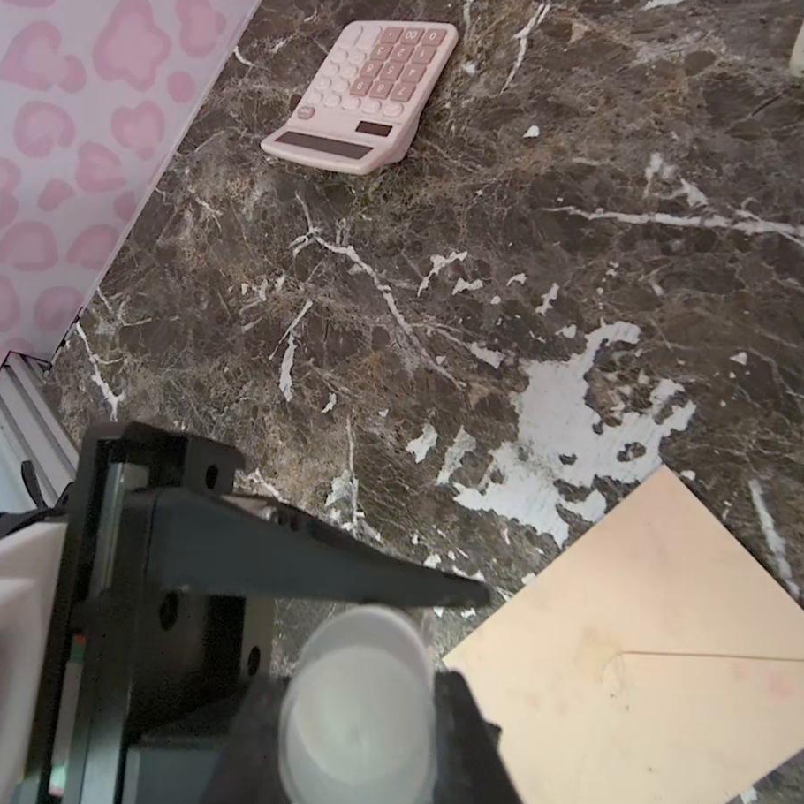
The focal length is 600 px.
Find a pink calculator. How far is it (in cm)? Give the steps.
Location: (348, 129)
Endpoints: (319, 167), (424, 22)
Size in pixels = √((424 - 319)² + (167 - 22)²) = 179 px
Physical size ≈ 14.5 cm
Distance = focal length · physical size / size in pixels = 600 · 14.5 / 179 = 48.6 cm
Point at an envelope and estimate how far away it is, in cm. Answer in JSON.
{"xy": [654, 674], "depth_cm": 28.4}
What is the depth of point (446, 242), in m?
0.422
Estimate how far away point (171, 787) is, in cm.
12.4
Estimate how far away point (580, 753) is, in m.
0.291
